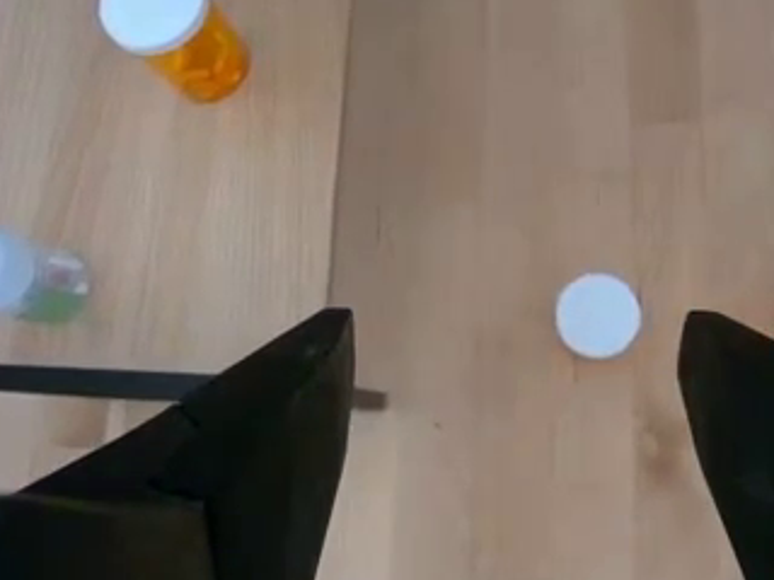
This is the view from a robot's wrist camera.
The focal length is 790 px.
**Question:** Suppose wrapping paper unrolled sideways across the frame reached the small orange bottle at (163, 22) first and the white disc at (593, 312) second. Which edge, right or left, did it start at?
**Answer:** left

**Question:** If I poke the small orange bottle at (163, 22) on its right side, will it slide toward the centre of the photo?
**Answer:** no

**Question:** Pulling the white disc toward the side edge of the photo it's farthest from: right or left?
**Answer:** left

